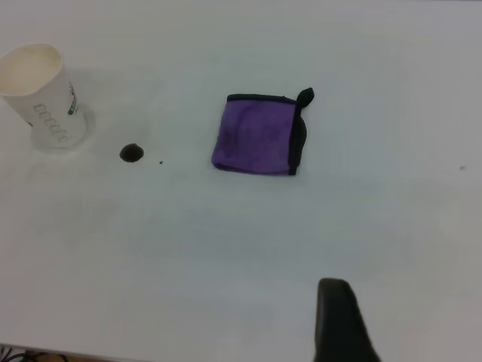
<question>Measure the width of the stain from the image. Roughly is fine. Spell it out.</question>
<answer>Twenty-eight millimetres</answer>
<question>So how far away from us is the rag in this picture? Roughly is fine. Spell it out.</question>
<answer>Five hundred ninety-five millimetres</answer>
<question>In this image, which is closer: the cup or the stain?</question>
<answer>The cup</answer>
